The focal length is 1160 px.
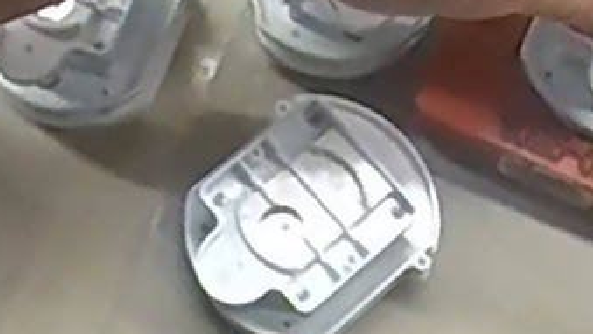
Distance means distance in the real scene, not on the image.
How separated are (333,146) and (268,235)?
30 mm

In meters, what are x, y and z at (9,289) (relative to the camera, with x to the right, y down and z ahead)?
(-0.087, 0.037, 0.353)

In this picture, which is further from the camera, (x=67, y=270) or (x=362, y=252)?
(x=67, y=270)

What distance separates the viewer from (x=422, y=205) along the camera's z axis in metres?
0.324

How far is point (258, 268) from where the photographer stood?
300 millimetres

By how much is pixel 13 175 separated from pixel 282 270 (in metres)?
0.106

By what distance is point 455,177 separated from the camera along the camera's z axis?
13.99 inches

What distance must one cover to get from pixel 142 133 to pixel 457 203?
0.333 ft

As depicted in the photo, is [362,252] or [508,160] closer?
[362,252]

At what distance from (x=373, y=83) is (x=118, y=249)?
9.4cm

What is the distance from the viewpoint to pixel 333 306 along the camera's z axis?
32.5cm

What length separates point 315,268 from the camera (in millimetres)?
303

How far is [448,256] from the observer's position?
0.350m

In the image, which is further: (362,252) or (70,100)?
(70,100)

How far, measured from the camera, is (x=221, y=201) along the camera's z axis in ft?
1.015

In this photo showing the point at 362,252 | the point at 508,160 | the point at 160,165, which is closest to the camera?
the point at 362,252

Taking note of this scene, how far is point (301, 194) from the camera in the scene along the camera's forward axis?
12.21 inches

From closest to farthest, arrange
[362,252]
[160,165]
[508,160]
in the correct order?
[362,252] < [508,160] < [160,165]

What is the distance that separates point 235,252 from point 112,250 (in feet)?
0.223

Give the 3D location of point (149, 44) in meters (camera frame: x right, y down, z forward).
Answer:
(-0.043, -0.036, 0.342)

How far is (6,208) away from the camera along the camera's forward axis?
0.359m

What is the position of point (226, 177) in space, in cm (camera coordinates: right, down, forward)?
(-1.9, 0.3, 30.9)

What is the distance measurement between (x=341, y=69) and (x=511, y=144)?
0.056 m
